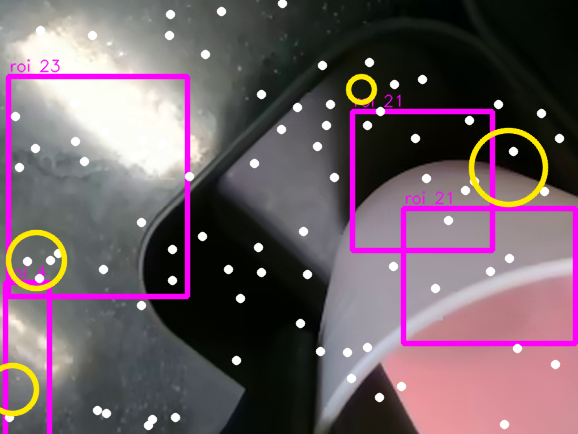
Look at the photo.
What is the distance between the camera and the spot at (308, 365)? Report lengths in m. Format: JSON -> {"estimate_m": 0.087}
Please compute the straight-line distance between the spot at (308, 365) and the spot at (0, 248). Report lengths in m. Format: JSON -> {"estimate_m": 0.119}
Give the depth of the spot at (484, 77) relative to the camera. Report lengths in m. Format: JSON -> {"estimate_m": 0.147}
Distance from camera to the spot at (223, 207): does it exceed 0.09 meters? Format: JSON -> {"estimate": true}
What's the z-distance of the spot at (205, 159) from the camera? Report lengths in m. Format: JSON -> {"estimate_m": 0.157}
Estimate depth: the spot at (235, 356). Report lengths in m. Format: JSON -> {"estimate_m": 0.182}
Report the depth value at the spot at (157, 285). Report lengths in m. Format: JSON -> {"estimate_m": 0.172}
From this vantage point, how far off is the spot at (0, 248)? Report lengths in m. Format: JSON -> {"estimate_m": 0.167}
